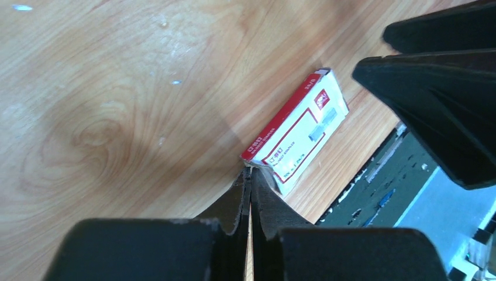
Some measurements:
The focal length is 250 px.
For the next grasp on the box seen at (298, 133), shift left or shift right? Right, judging by the image.
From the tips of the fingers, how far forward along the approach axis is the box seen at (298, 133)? Something like 1.9 cm.
